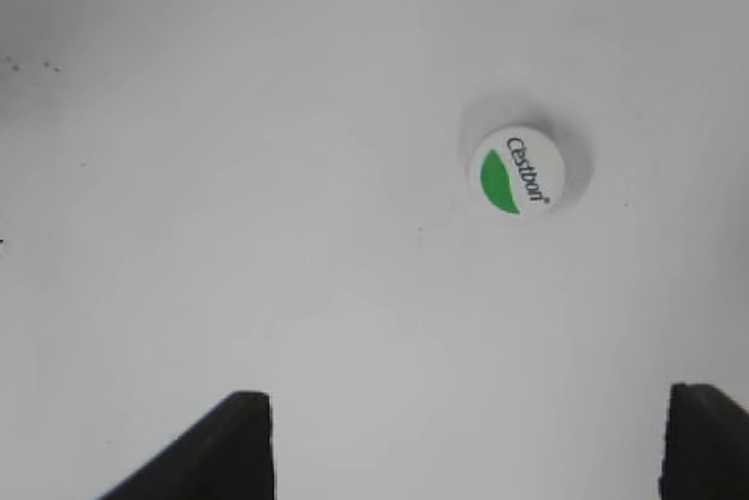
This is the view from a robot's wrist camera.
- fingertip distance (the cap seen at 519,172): 12.1 centimetres.
